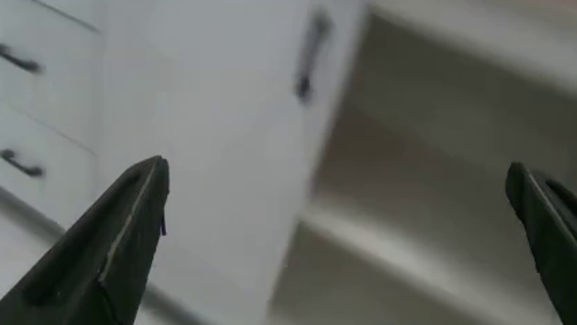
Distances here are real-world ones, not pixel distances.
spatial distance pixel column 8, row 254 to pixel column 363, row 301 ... 74.2 cm
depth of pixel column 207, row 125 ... 65.5 cm
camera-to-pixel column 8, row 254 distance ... 94.3 cm
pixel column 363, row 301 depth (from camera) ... 89.9 cm
